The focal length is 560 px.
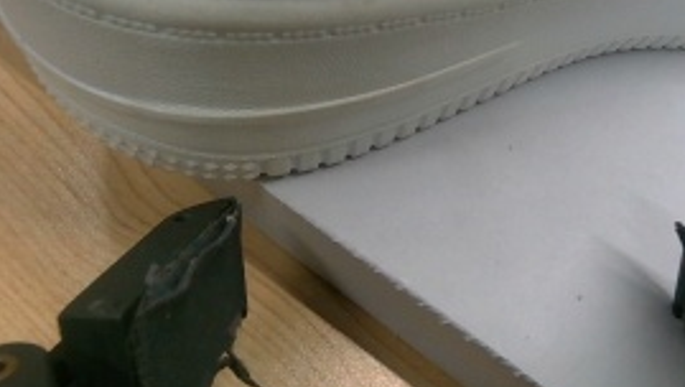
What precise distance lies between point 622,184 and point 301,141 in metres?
0.068

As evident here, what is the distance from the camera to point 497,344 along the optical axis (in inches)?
3.57

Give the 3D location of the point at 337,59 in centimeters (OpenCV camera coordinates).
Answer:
(0.0, -2.1, 8.6)

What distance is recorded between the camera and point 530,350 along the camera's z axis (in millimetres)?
90

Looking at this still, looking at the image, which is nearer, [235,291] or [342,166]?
[235,291]

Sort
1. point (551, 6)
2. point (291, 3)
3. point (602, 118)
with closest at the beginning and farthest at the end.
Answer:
point (291, 3) → point (551, 6) → point (602, 118)

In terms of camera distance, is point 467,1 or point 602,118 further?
point 602,118

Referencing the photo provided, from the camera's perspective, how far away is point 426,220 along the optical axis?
0.104 metres

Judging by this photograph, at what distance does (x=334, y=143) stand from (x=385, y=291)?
0.094ft

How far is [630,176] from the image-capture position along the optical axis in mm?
112

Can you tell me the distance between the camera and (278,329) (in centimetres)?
11.2

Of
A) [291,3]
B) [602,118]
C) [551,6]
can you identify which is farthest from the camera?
[602,118]

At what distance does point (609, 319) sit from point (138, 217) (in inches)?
3.85

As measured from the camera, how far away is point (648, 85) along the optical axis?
12.8 cm

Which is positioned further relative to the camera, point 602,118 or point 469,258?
point 602,118

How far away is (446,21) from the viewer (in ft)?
0.292

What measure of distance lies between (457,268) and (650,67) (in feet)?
0.264

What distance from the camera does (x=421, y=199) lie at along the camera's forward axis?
106 millimetres

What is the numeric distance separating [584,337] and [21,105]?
0.135 m

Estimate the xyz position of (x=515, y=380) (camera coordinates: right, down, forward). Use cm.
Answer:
(2.9, 3.2, 9.1)

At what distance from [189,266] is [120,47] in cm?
3.3

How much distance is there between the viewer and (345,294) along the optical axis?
0.373 feet

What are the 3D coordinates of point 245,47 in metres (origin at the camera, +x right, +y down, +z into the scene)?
(-0.013, -0.021, 0.081)
